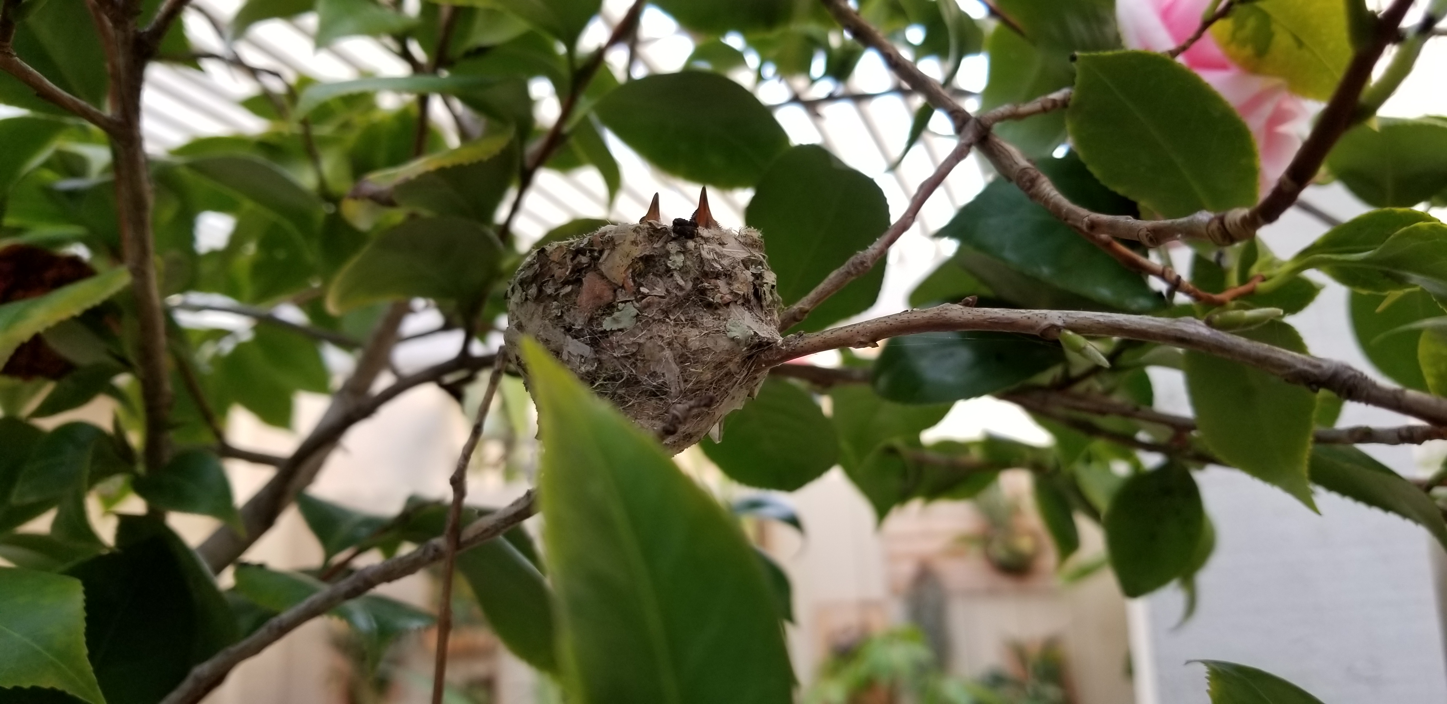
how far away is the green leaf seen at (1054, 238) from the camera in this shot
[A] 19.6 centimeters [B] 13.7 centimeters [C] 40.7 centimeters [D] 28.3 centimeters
[A] 19.6 centimeters
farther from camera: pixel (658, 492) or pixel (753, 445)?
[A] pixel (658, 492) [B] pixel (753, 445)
[B] pixel (753, 445)
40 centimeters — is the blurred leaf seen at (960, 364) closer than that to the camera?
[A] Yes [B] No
[A] Yes
